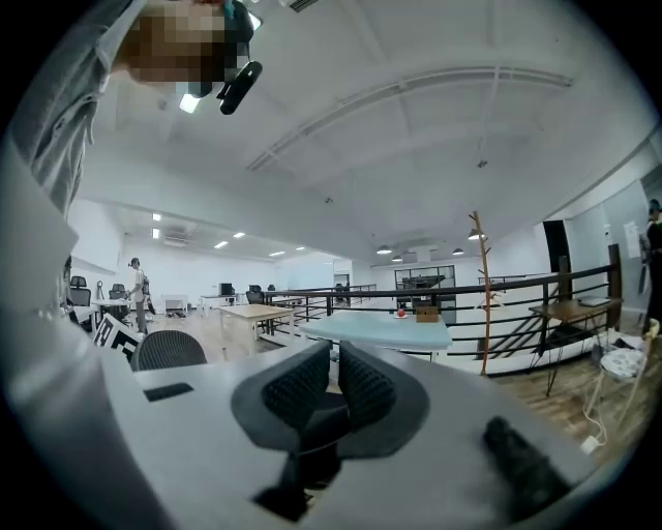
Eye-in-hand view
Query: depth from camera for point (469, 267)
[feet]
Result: Roughly 21.3 ft from the viewpoint.
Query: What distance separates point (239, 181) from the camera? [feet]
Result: It's 8.6 ft away.
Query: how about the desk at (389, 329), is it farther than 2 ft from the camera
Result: yes
